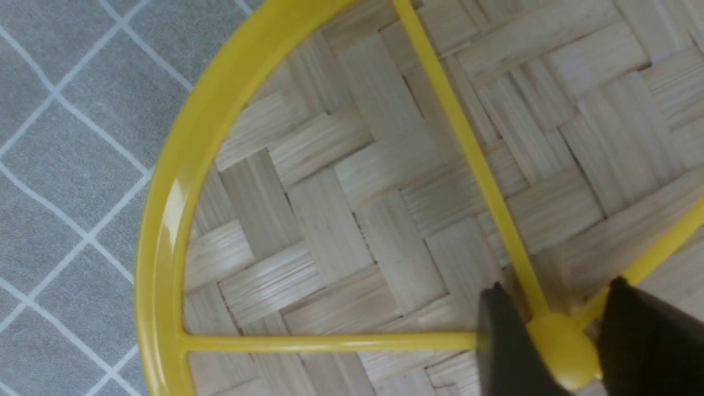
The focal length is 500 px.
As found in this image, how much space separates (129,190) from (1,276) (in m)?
0.064

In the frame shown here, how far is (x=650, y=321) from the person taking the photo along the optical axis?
0.100m

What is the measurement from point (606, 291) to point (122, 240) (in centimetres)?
16.9

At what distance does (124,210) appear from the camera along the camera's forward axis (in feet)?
0.639

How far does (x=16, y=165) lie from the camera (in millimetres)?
196

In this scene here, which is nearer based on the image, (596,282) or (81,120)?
(596,282)

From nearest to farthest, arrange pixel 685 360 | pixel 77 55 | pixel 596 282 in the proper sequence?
pixel 685 360
pixel 596 282
pixel 77 55

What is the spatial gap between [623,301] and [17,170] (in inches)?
8.36

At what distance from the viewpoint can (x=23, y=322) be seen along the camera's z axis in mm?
202

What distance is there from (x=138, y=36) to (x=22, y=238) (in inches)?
3.63

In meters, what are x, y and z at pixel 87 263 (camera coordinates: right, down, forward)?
(-0.105, 0.024, 0.198)

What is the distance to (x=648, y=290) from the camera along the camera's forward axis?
126 millimetres

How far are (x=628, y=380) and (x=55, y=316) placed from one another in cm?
20.1

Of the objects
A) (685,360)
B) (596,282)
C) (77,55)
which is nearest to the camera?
(685,360)

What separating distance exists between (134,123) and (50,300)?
0.259ft

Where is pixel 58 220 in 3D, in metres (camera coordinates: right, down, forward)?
(-0.116, 0.008, 0.197)

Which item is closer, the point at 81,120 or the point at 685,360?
the point at 685,360

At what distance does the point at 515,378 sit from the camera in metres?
0.078

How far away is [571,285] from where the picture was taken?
13.1cm

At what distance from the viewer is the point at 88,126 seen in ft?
0.637

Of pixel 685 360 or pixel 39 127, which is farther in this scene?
pixel 39 127

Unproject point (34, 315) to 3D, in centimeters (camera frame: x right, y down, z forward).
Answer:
(-12.8, 4.6, 20.1)

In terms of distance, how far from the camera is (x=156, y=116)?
0.630ft
